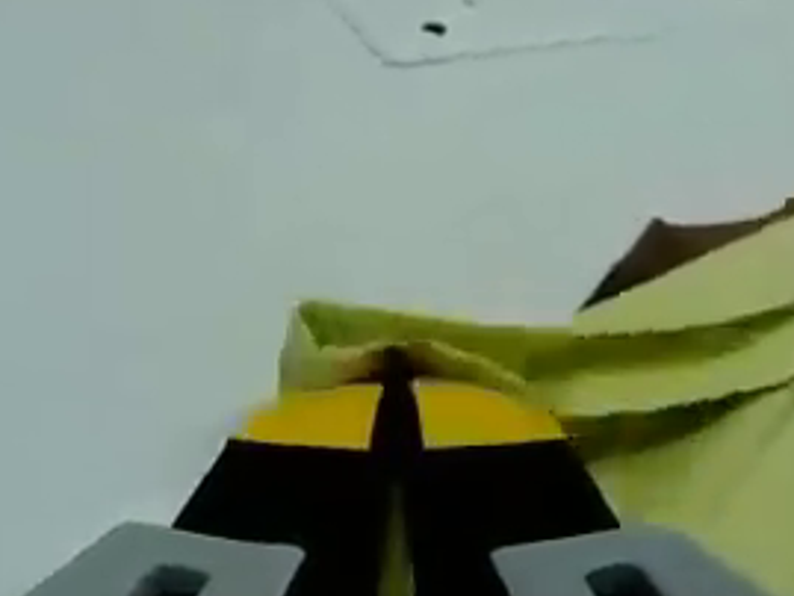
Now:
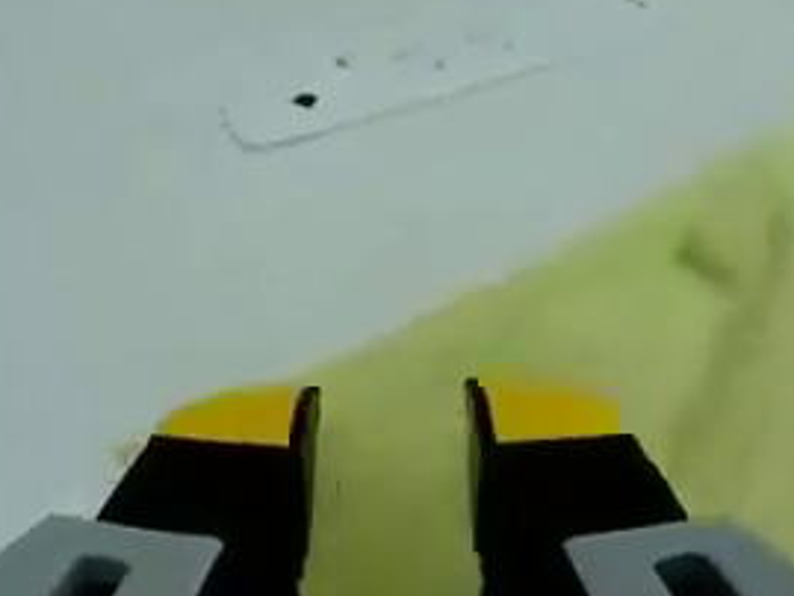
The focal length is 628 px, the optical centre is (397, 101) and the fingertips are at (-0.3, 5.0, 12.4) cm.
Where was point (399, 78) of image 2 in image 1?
[521, 22]
